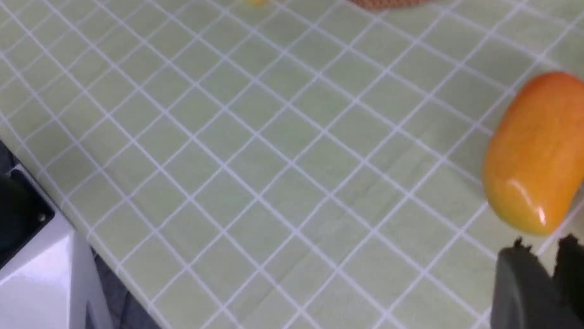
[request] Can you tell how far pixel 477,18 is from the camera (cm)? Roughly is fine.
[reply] 50
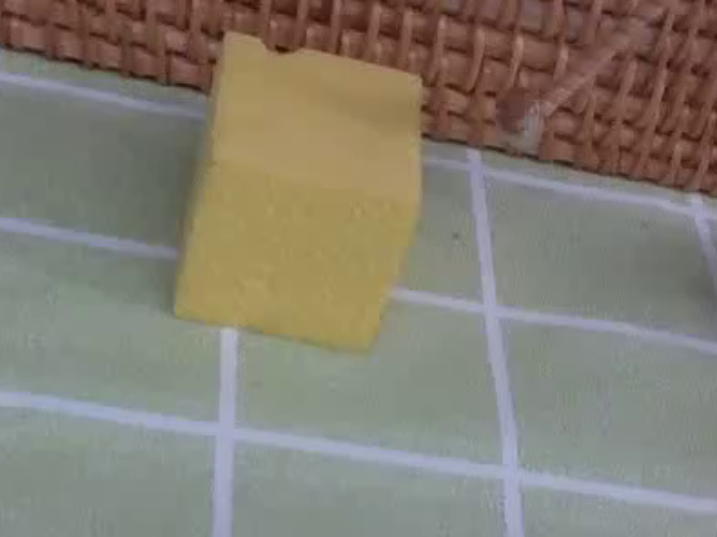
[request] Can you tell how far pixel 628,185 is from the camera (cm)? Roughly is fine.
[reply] 33
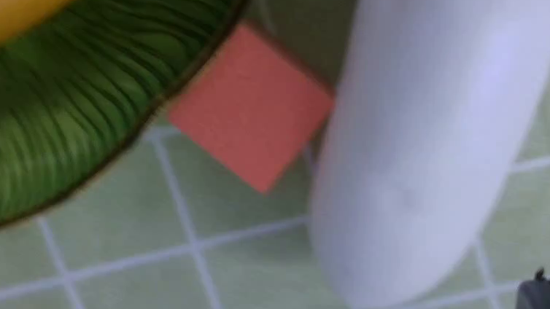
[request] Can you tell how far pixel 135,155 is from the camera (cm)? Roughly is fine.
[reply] 24
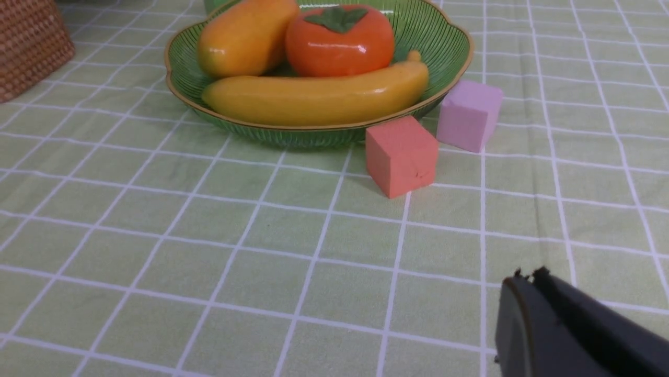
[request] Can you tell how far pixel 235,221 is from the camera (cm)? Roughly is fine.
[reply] 30
